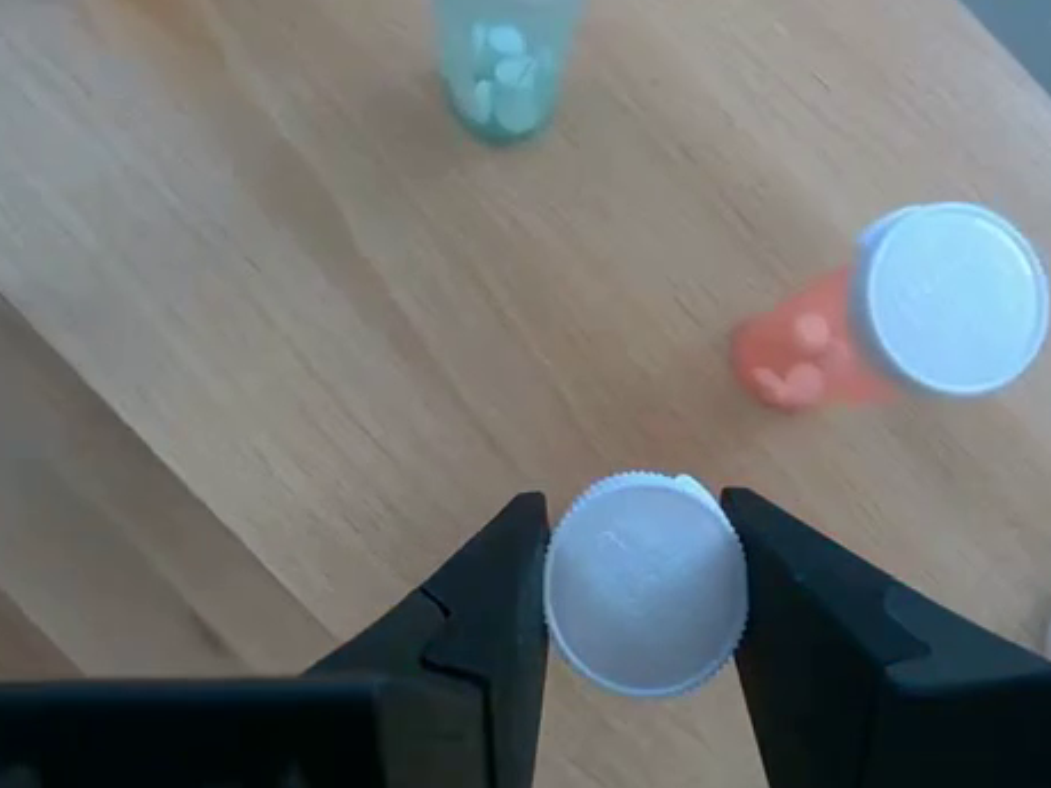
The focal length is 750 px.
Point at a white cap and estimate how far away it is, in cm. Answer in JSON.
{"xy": [642, 566], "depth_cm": 8.5}
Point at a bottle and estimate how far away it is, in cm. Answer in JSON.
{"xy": [917, 321], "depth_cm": 9.4}
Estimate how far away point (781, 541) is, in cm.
8.7
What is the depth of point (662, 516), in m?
0.09
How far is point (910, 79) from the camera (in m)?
0.16
